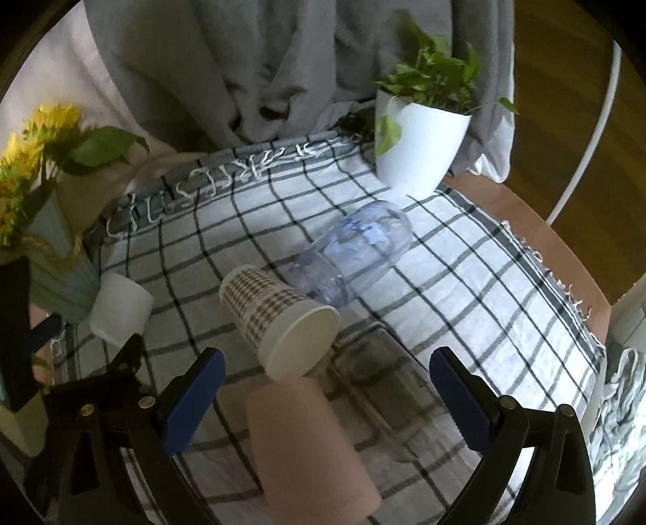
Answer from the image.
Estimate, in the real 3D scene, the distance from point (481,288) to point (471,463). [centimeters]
20.2 cm
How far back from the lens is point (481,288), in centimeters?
26.5 cm
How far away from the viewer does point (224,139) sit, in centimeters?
32.4 cm
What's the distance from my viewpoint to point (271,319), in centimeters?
16.4 cm
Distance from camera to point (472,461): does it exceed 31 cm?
Nope
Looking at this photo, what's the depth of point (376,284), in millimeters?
264 mm
